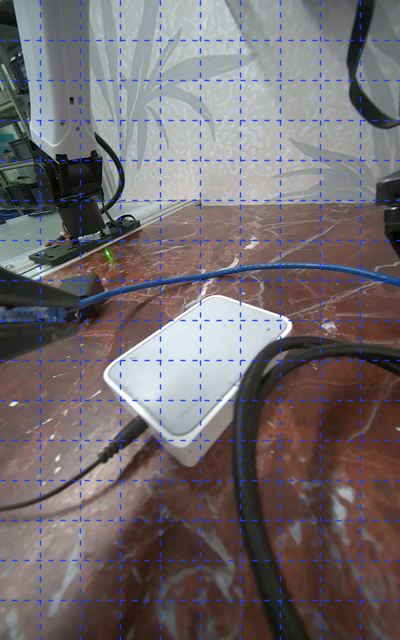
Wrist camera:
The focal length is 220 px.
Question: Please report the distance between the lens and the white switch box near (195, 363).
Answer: ~13.3 cm

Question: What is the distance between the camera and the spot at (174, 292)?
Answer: ~24.4 cm

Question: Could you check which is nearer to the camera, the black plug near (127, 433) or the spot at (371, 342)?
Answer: the black plug near (127, 433)

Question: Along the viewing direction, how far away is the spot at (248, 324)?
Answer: ~15.4 cm

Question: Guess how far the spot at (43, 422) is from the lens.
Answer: ~13.9 cm

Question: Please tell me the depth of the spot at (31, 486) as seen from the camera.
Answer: ~11.2 cm

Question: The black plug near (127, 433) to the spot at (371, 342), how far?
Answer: ~15.8 cm

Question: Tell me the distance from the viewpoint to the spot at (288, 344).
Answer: ~11.0 cm

